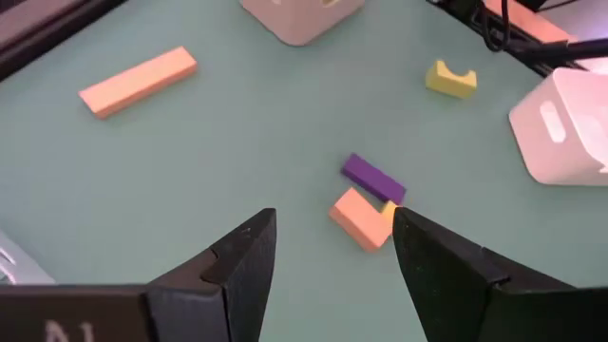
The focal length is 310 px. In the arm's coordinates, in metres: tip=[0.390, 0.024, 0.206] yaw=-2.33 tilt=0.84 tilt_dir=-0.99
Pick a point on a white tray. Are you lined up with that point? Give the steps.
White tray: pixel (562, 123)
Spot straight below the gripper: (263, 289)
Error right in the image ≈ 0.343 m
Error up in the image ≈ 0.189 m
Image right, in the arm's axes = (cos(yaw), sin(yaw)) = (cos(-2.33), sin(-2.33)) = (-0.688, -0.725)
Image up, in the arm's axes = (-sin(yaw), cos(yaw)) = (0.725, -0.688)
Move = error right × image right + error up × image up = 0.343 × (-0.688, -0.725) + 0.189 × (0.725, -0.688) = (-0.099, -0.379) m
Goal = tip + move = (0.390, 0.024) + (-0.099, -0.379) = (0.291, -0.355) m
Distance to move = √((-0.099)² + (-0.379)²) = 0.392 m
Lined up (within 0.02 m)? 0.392 ≥ 0.02, so no
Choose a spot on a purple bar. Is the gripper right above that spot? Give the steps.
Purple bar: pixel (373, 178)
Spot straight below the gripper: (263, 289)
Error right in the image ≈ 0.115 m
Error up in the image ≈ 0.120 m
Image right, in the arm's axes = (cos(yaw), sin(yaw)) = (cos(-2.33), sin(-2.33)) = (-0.688, -0.725)
Image up, in the arm's axes = (-sin(yaw), cos(yaw)) = (0.725, -0.688)
Move = error right × image right + error up × image up = 0.115 × (-0.688, -0.725) + 0.120 × (0.725, -0.688) = (0.008, -0.166) m
Goal = tip + move = (0.390, 0.024) + (0.008, -0.166) = (0.398, -0.142) m
Distance to move = √(0.008² + (-0.166)²) = 0.166 m
Lined up (within 0.02 m)? 0.166 ≥ 0.02, so no
